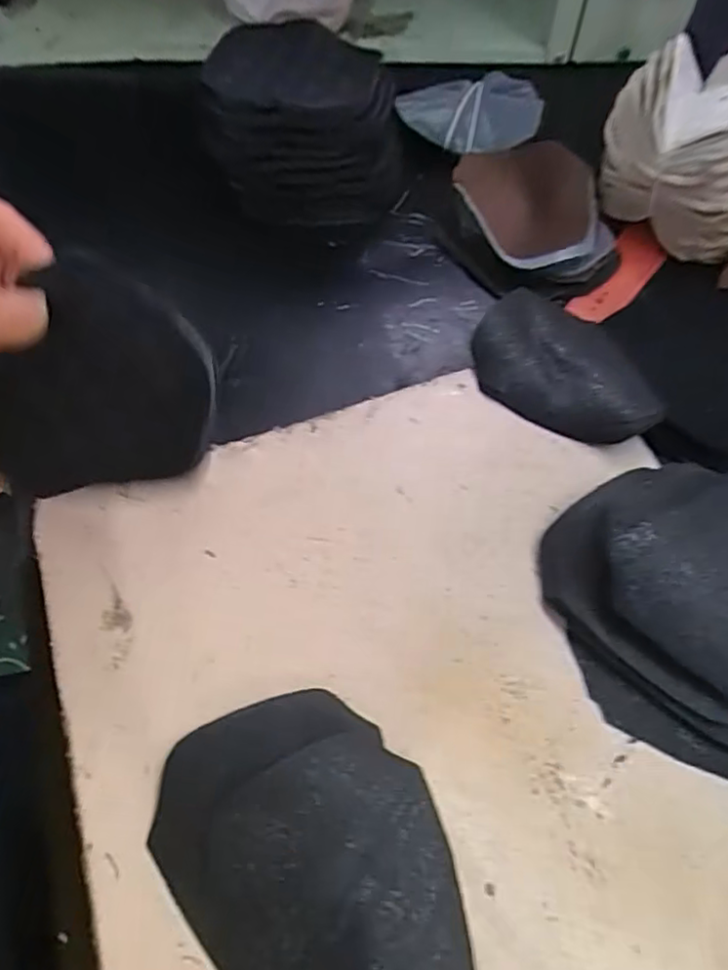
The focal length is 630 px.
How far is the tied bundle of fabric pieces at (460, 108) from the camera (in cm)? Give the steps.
Edge pixels: (410, 129), (543, 100)
True span ≈ 9.7 cm
Apparent span = √((543 - 410)² + (129 - 100)²) = 136 px
Distance from the camera = focal length · true span / apparent span = 630 · 9.7 / 136 = 44.9 cm
